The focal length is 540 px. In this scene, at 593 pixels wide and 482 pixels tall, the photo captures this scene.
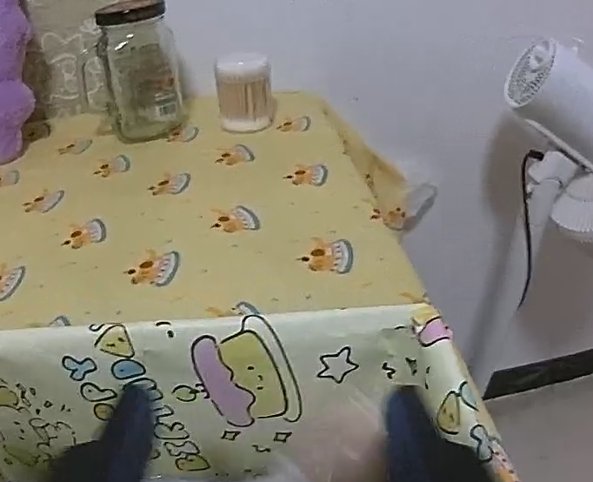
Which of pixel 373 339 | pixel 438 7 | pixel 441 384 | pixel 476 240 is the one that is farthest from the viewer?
pixel 476 240

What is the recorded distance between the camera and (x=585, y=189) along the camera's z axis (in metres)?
0.576

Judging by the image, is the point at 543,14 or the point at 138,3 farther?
the point at 543,14

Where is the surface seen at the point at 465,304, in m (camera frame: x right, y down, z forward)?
(0.299, 0.111, 0.911)

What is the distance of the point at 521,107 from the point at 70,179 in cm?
47.4

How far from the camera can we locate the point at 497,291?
90.7cm

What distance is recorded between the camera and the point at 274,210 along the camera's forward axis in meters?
0.410

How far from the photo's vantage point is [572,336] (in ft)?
3.417

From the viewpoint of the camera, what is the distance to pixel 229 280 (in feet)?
1.121

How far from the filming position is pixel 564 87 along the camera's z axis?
0.504 meters

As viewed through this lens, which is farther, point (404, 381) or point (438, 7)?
point (438, 7)

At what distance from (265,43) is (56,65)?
0.840 ft

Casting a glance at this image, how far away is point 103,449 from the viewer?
0.301ft

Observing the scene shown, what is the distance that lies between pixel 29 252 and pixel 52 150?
0.653ft

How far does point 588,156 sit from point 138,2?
524 millimetres

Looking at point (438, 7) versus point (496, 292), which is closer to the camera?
point (438, 7)

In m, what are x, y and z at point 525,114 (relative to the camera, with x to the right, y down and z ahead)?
(0.256, -0.142, 0.549)

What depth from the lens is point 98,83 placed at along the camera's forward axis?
1.979 ft

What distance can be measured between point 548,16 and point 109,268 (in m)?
0.647

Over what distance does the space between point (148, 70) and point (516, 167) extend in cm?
55.7

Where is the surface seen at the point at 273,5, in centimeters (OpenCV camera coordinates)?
(-2.4, -27.7, 58.9)

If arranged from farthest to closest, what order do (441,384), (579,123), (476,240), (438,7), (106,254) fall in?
(476,240) → (438,7) → (579,123) → (106,254) → (441,384)

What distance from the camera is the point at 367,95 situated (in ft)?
2.201
